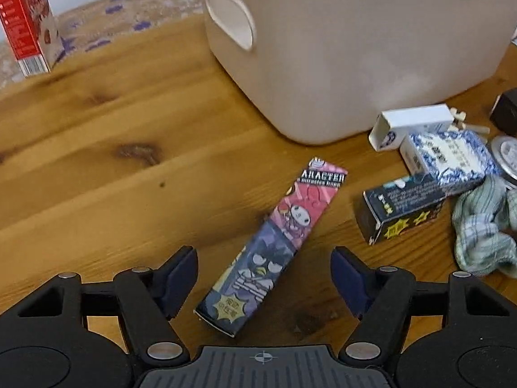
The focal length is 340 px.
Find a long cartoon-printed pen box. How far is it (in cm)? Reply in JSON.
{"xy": [248, 279], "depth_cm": 15.1}
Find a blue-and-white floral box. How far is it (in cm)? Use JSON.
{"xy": [459, 161], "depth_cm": 19.8}
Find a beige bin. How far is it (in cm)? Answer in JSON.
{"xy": [333, 26], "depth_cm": 15.0}
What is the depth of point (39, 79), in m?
0.308
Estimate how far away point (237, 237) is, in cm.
19.0
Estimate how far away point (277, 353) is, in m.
0.061
